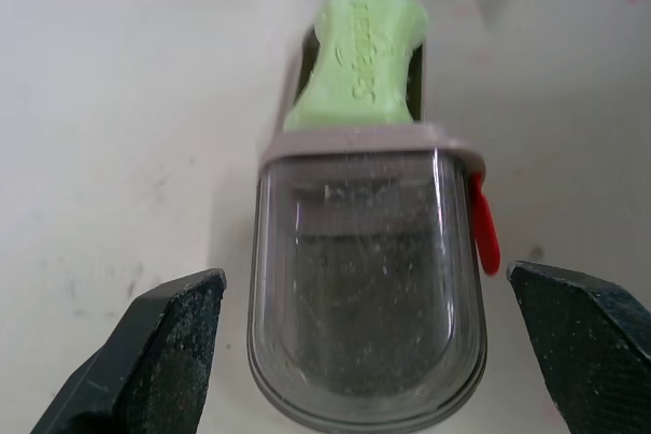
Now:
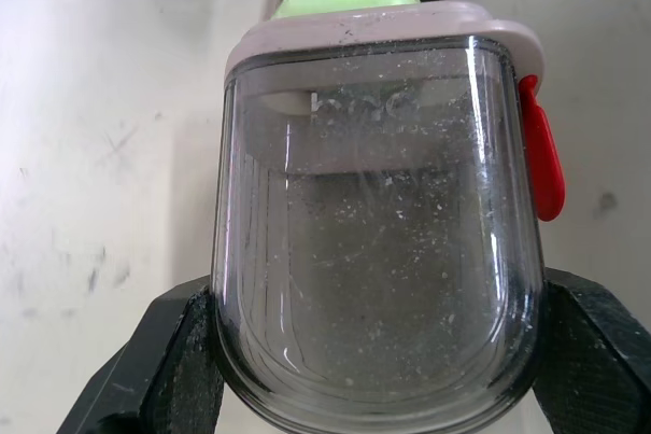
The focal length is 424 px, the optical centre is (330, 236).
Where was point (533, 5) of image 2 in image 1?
[492, 96]
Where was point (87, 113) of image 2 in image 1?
[134, 155]
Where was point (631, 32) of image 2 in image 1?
[564, 123]
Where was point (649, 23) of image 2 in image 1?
[577, 117]
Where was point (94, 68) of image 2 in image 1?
[141, 118]
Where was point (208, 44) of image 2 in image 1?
[235, 107]
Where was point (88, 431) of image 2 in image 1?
on the gripper
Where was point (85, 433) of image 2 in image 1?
on the gripper
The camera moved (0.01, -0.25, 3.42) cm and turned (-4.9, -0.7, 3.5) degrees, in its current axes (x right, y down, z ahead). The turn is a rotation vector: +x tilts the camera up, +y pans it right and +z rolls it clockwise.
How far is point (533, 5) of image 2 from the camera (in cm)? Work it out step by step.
Match in image 1: (492, 96)
Lens distortion: small
With the camera's turn undone = (492, 96) rotated by (4.9, 0.7, -3.5) degrees = (493, 43)
Parallax in x = 493 - 533 = -40 px
Pixels from centre = 493 - 330 = 163 px
Depth = (focal length * move right - pixels from centre * move ahead) / parallax = (424 * 0.01 - 163 * 3.42) / (-40) = (4.24 - 557.46) / (-40) = -553.22 / (-40) = 13.8 cm
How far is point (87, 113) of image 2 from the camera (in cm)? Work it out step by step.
Match in image 1: (134, 155)
Lens distortion: small
With the camera's turn undone = (134, 155) rotated by (4.9, 0.7, -3.5) degrees = (131, 130)
Parallax in x = 131 - 87 = 44 px
Pixels from centre = 131 - 330 = -199 px
Depth = (focal length * move right - pixels from centre * move ahead) / parallax = (424 * 0.01 - (-199) * 3.42) / 44 = (4.24 - (-680.58)) / 44 = 684.82 / 44 = 15.6 cm
